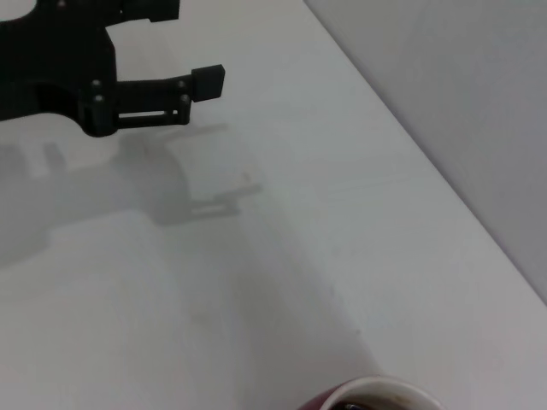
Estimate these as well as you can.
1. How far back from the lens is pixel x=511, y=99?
37.3 centimeters
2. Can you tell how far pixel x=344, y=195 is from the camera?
41.7 centimeters
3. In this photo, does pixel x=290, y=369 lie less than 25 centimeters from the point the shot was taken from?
no
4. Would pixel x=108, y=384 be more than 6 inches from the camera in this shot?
yes
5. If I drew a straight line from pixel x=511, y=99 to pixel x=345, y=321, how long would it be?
19.7 centimeters
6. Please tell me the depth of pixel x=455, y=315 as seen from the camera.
37.3 centimeters
